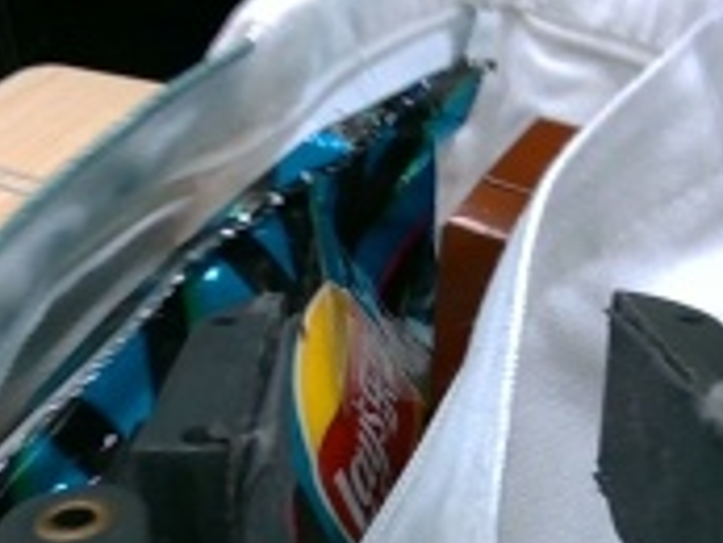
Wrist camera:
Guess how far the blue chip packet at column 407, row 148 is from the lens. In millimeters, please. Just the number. 210
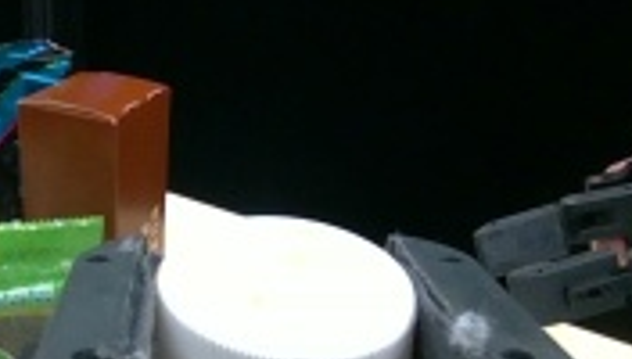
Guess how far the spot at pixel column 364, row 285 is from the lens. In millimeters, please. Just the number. 93
